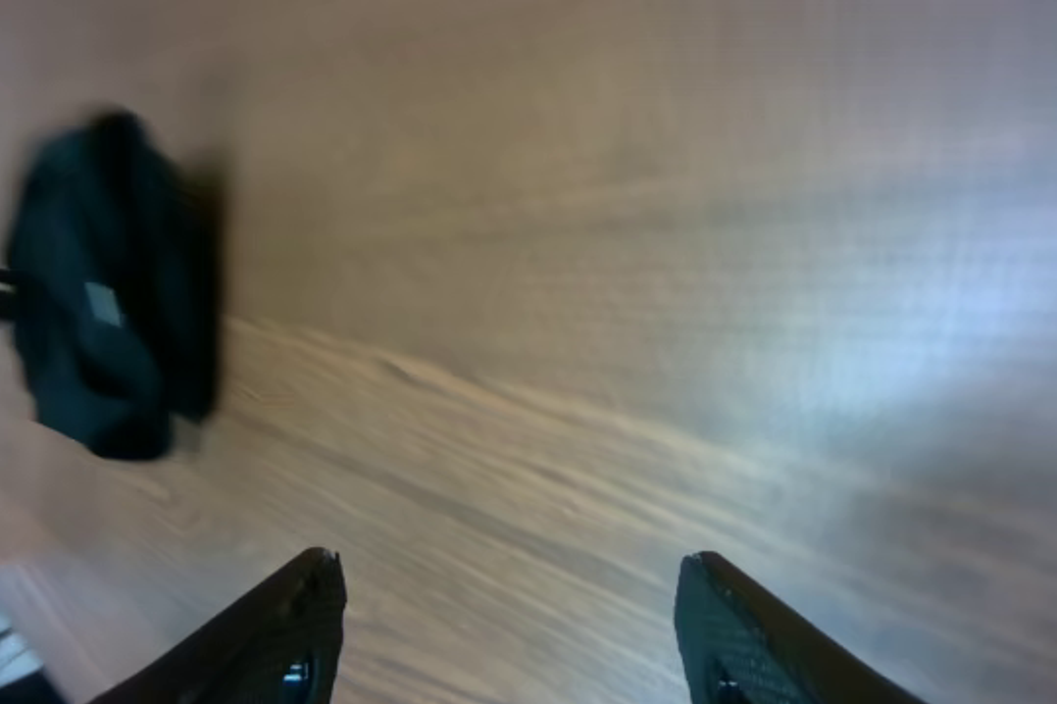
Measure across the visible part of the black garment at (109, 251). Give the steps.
Real size ≈ 24.0 cm
Endpoints: (99, 118), (125, 458)
Size in pixels = sqrt((125 - 99)^2 + (458 - 118)^2) = 341 px
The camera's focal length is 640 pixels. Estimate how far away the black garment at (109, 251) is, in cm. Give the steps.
Depth = focal length * real size / size in pixels = 640 * 24.0 / 341 = 45.0 cm
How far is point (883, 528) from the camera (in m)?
0.238
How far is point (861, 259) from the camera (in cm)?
24.7
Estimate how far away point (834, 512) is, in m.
0.248
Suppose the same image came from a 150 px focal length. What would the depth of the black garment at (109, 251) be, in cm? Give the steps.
Depth = focal length * real size / size in pixels = 150 * 24.0 / 341 = 10.6 cm
